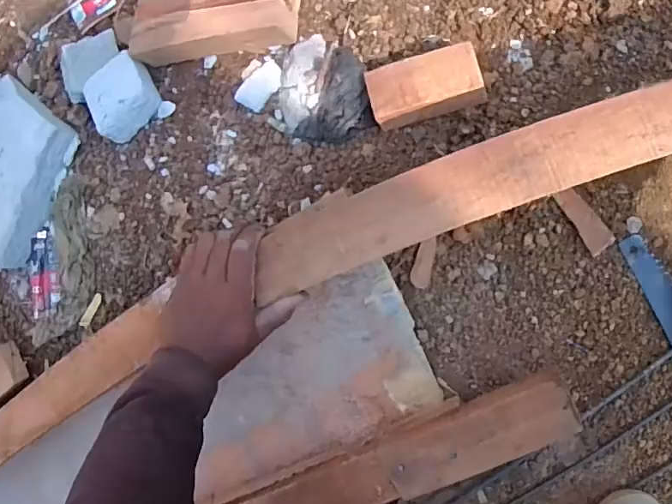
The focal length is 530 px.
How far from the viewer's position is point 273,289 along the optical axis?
460 millimetres

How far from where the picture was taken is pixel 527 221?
19.43 inches

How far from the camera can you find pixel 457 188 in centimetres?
40.3

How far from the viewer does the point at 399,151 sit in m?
0.536

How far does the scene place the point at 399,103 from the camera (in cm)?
49.3

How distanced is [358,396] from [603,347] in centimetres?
25.5

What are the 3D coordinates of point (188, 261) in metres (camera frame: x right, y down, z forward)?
(-0.135, 0.005, 0.467)

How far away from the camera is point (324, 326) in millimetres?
531

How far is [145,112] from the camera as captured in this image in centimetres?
60.5

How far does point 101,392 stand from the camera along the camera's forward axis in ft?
1.747

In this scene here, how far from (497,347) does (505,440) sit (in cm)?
10.7

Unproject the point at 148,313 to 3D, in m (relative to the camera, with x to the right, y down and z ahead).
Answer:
(-0.186, 0.053, 0.492)

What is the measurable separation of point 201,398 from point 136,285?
0.271m

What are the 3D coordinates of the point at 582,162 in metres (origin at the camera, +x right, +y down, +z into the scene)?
(0.185, -0.073, 0.372)

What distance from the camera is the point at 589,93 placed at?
0.491 metres
